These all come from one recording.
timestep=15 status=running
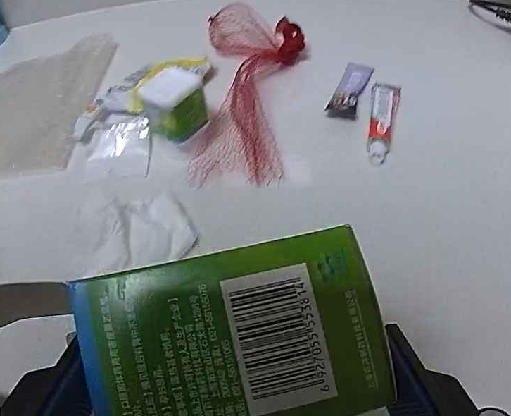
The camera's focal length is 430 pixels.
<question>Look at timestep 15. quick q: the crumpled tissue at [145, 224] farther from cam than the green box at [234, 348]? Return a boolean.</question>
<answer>true</answer>
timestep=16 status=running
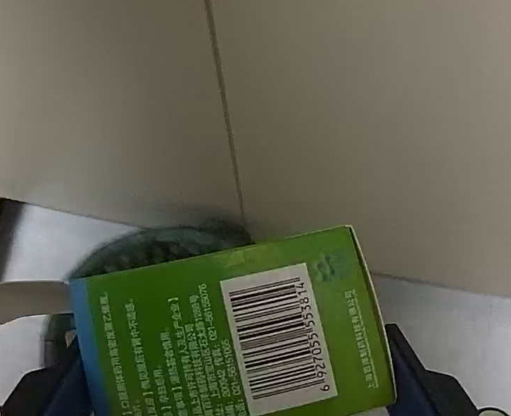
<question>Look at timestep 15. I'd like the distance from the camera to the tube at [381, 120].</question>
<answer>34.5 centimetres</answer>
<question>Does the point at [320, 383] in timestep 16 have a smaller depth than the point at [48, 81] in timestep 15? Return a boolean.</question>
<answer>true</answer>
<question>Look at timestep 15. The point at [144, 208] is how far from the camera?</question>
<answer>32.3 centimetres</answer>
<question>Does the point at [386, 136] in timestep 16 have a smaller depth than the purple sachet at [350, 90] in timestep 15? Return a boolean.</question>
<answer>true</answer>
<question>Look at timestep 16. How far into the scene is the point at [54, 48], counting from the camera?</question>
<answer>22.0 centimetres</answer>
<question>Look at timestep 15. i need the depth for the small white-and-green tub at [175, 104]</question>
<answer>30.5 centimetres</answer>
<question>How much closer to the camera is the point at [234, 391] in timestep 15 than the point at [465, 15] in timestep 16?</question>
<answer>5.1 centimetres</answer>
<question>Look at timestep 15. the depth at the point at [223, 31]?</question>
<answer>45.4 centimetres</answer>
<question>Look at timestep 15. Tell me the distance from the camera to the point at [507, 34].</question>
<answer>46.7 centimetres</answer>
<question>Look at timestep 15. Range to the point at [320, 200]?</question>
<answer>31.4 centimetres</answer>
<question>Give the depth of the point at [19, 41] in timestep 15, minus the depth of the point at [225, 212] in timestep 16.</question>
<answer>12.6 centimetres</answer>
